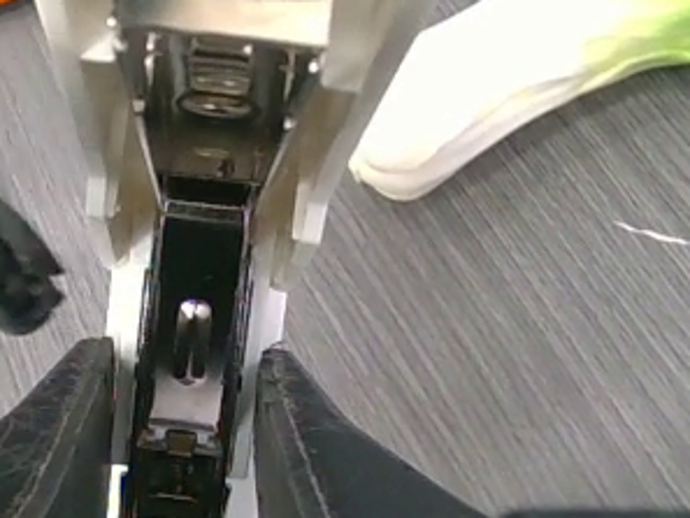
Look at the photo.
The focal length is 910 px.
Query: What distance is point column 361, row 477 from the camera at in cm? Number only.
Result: 9.2
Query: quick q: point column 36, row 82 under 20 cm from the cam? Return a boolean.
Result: false
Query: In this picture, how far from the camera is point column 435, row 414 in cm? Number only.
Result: 32.1
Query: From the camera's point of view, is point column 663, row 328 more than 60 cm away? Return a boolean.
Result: false
